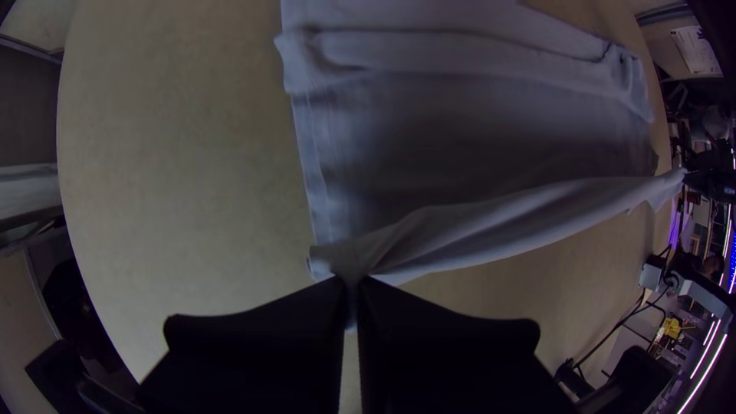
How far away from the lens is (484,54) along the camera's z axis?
17.7 cm

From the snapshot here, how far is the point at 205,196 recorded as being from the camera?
0.18m

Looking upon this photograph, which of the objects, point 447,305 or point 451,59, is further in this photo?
point 447,305

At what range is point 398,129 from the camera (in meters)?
0.18

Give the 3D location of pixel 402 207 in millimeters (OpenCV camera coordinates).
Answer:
(37, -2, 188)

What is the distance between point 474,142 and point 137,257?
0.30 meters

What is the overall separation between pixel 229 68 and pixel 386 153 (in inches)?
5.45

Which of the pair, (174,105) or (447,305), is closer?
(174,105)

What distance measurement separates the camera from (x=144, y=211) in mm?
174

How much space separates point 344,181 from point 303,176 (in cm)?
3.0

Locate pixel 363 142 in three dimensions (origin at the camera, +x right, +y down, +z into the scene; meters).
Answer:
(0.008, -0.048, 0.185)

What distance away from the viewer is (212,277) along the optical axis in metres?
0.19

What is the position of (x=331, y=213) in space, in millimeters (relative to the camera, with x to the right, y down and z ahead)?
(-14, 3, 191)

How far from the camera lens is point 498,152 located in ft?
0.63

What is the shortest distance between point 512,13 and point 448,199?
220 millimetres

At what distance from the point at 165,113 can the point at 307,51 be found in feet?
0.41

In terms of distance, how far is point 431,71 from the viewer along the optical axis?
178 millimetres

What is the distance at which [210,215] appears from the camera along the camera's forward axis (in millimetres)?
181

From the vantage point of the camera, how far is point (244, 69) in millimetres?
170

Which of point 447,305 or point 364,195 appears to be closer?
point 364,195

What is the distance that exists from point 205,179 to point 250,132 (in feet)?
0.16
